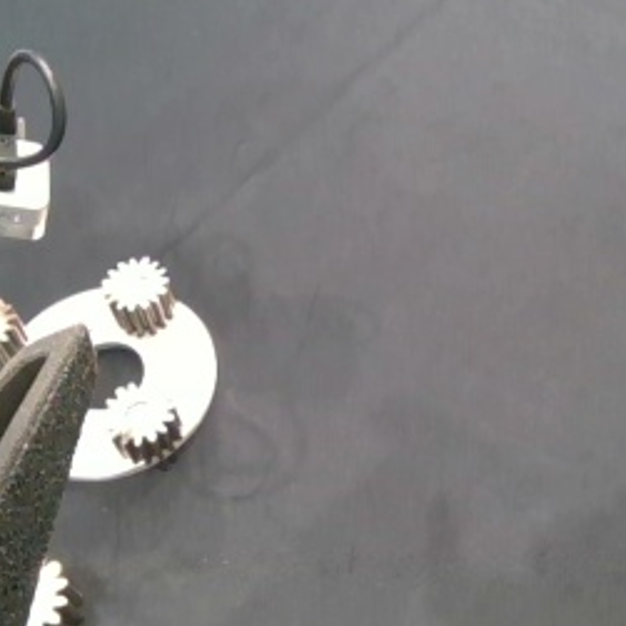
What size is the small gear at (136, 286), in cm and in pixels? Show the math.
Physical size ≈ 4.8 cm
Endpoints: (125, 263), (158, 330)
Apparent size = √((158 − 125)² + (330 − 263)²) = 75 px
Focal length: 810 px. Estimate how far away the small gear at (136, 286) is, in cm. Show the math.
Distance = focal length × physical size / apparent size = 810 × 4.8 / 75 = 51.8 cm
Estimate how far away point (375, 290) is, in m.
0.54
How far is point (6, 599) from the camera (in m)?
0.09
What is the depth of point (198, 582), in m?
0.45
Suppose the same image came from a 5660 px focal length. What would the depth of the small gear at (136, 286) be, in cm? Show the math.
Distance = focal length × physical size / apparent size = 5660 × 4.8 / 75 = 362.2 cm
